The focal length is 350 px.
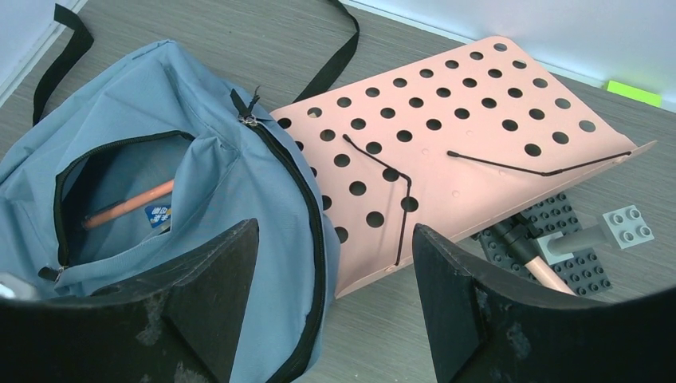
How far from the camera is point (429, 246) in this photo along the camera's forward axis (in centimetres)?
12.3

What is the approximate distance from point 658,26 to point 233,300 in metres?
0.589

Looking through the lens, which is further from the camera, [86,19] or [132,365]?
[86,19]

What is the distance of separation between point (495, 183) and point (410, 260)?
146mm

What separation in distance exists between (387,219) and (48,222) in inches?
13.08

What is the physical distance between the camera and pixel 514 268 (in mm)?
413

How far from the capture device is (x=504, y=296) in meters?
0.071

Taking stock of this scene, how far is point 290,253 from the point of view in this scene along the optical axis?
29.2 centimetres

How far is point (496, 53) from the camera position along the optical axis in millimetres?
504

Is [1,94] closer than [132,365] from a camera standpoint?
No

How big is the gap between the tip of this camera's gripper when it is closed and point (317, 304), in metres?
0.141

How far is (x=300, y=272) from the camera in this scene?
0.276m

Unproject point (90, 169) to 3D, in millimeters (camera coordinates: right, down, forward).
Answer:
(-268, -25, 366)

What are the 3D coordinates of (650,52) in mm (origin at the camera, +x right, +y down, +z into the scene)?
(418, -189, 461)

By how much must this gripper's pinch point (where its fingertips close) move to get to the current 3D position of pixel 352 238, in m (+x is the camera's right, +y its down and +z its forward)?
(0.016, 0.032, 0.215)

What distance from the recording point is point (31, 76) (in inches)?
19.98

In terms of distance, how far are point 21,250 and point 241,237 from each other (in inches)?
14.86

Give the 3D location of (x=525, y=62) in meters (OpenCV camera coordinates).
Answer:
(0.268, -0.187, 0.493)

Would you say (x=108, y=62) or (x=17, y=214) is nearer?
(x=17, y=214)

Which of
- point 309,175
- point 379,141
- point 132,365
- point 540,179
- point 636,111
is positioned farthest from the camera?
point 636,111

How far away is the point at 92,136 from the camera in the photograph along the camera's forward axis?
0.307 meters

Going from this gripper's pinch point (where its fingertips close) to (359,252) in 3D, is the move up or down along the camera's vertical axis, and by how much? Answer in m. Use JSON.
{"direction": "down", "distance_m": 0.045}

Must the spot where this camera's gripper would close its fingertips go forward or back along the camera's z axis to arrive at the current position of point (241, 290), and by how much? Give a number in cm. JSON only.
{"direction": "back", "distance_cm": 2.2}

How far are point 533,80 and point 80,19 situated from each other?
2.205 ft

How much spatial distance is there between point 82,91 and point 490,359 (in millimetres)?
513

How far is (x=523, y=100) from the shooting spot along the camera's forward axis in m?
0.456

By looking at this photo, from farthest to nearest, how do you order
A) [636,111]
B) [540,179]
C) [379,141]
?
1. [636,111]
2. [379,141]
3. [540,179]
